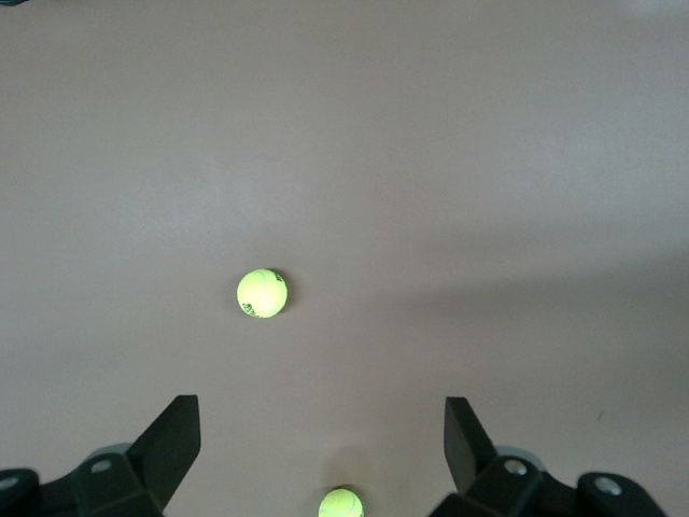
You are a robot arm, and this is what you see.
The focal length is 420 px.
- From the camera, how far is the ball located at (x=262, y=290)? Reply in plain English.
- Estimated at 57.5 cm.
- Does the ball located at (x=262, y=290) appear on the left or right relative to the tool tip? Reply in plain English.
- The answer is left.
